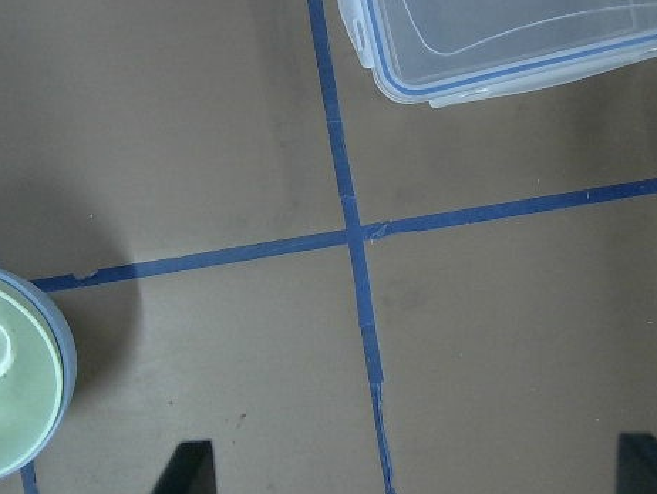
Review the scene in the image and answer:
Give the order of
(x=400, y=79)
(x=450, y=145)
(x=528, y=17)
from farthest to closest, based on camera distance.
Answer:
(x=450, y=145), (x=528, y=17), (x=400, y=79)

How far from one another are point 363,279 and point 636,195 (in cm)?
19.3

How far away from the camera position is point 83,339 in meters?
0.466

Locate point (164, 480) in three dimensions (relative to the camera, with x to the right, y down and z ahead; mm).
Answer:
(-31, 45, 131)

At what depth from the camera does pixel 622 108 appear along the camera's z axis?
1.417 feet

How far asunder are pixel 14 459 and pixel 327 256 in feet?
0.743

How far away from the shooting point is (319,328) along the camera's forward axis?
0.455 metres

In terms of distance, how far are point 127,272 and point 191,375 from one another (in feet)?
0.270

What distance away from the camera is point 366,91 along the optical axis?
0.440 m

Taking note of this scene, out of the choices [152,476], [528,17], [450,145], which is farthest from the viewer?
[152,476]

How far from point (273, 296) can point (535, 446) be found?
20.7 centimetres

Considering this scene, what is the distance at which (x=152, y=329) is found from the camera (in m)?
0.462

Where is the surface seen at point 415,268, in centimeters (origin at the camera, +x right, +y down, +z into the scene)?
(5.9, 1.4, 44.8)

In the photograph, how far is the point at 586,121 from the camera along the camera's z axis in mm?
434

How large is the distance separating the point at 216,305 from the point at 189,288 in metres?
0.022

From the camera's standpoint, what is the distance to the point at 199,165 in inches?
17.70

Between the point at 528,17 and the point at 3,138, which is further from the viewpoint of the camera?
the point at 3,138

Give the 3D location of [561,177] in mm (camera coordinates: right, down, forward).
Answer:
(157, -47, 437)

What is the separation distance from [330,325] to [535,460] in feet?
0.554

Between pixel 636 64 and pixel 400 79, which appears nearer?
pixel 400 79

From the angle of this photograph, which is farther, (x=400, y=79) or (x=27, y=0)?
(x=27, y=0)

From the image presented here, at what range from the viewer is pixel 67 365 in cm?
42.0

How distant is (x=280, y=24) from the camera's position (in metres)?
0.438
